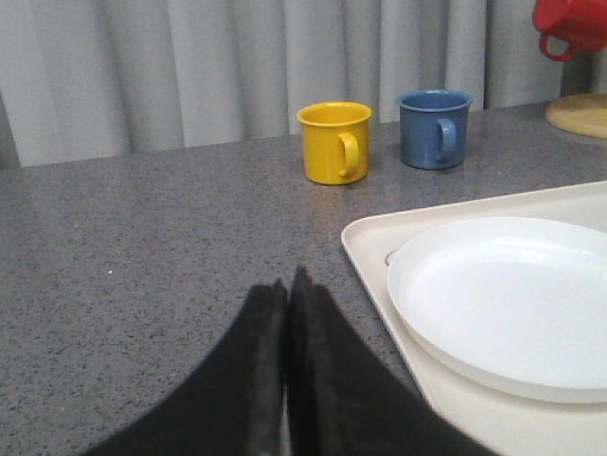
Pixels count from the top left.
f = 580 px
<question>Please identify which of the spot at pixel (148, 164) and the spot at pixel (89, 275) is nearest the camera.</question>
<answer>spot at pixel (89, 275)</answer>
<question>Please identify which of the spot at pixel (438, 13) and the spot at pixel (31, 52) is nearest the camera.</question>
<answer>spot at pixel (31, 52)</answer>
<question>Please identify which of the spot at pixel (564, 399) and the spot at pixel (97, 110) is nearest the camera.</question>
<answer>spot at pixel (564, 399)</answer>
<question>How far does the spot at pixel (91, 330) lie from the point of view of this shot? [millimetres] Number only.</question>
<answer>409</answer>
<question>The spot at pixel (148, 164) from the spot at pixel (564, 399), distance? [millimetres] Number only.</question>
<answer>525</answer>
